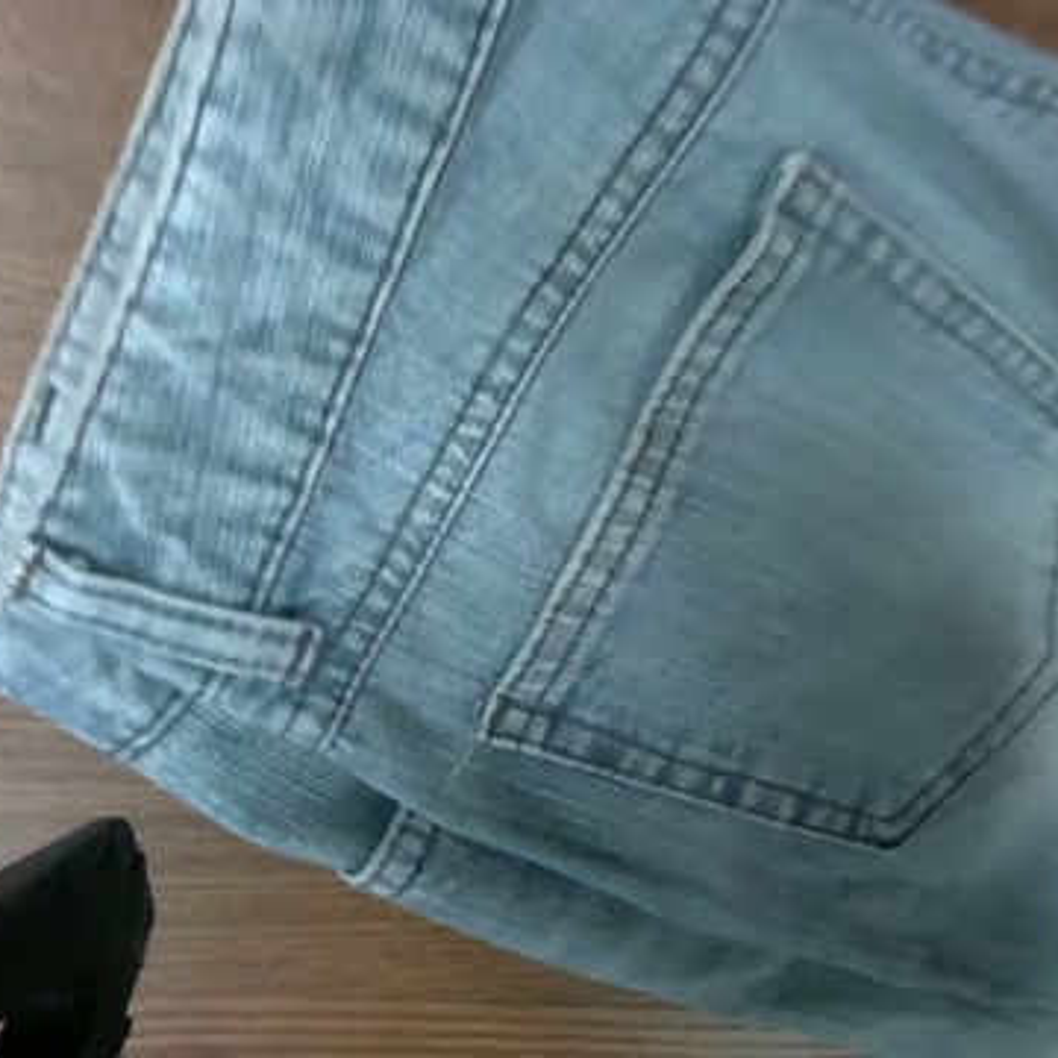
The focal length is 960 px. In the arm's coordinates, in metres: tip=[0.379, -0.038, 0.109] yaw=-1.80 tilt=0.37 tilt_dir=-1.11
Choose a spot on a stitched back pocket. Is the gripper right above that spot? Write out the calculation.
Stitched back pocket: pixel (800, 642)
Going straight down, the gripper lands at: (467, 594)
Error right in the picture ≈ 0.074 m
Error up in the picture ≈ -0.018 m
Picture right, in the arm's axes = (cos(yaw), sin(yaw)) = (cos(-1.80), sin(-1.80)) = (-0.227, -0.974)
Picture up, in the arm's axes = (-sin(yaw), cos(yaw)) = (0.974, -0.227)
Move = error right · picture right + error up · picture up = 0.074 · (-0.227, -0.974) + (-0.018) · (0.974, -0.227) = (-0.034, -0.068) m
New position = tip + move = (0.379, -0.038) + (-0.034, -0.068) = (0.345, -0.106) m
Distance to move = √((-0.034)² + (-0.068)²) = 0.076 m
Lined up (within 0.02 m)? 0.076 ≥ 0.02, so no
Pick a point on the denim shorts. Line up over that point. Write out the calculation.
Denim shorts: pixel (747, 480)
Going straight down, the gripper lands at: (467, 594)
Error right in the picture ≈ 0.060 m
Error up in the picture ≈ 0.019 m
Picture right, in the arm's axes = (cos(yaw), sin(yaw)) = (cos(-1.80), sin(-1.80)) = (-0.227, -0.974)
Picture up, in the arm's axes = (-sin(yaw), cos(yaw)) = (0.974, -0.227)
Move = error right · picture right + error up · picture up = 0.060 · (-0.227, -0.974) + 0.019 · (0.974, -0.227) = (0.005, -0.063) m
New position = tip + move = (0.379, -0.038) + (0.005, -0.063) = (0.384, -0.101) m
Distance to move = √(0.005² + (-0.063)²) = 0.063 m
Lined up to begin with (within 0.02 m)? 0.063 ≥ 0.02, so no
